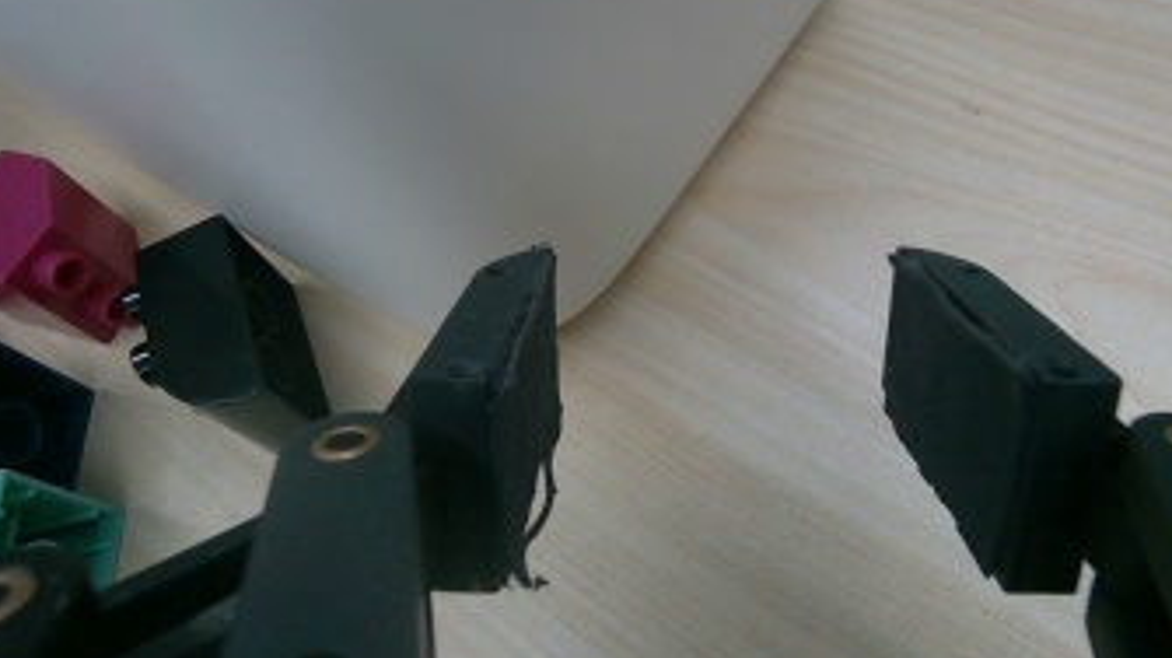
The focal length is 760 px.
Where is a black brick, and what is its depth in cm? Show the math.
Pixel: (222, 323)
Edge pixels: (144, 380), (297, 304)
Size in pixels = √((297 - 144)² + (380 - 304)²) = 171 px
Actual size ≈ 3.6 cm
Distance from the camera = focal length · actual size / size in pixels = 760 · 3.6 / 171 = 16.0 cm
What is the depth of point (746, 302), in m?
0.174
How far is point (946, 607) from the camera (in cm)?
13.7
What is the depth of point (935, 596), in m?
0.138
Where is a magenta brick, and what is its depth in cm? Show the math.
Pixel: (22, 239)
Edge pixels: (12, 301), (72, 182)
Size in pixels = √((72 - 12)² + (301 - 182)²) = 133 px
Actual size ≈ 3.1 cm
Distance from the camera = focal length · actual size / size in pixels = 760 · 3.1 / 133 = 17.7 cm
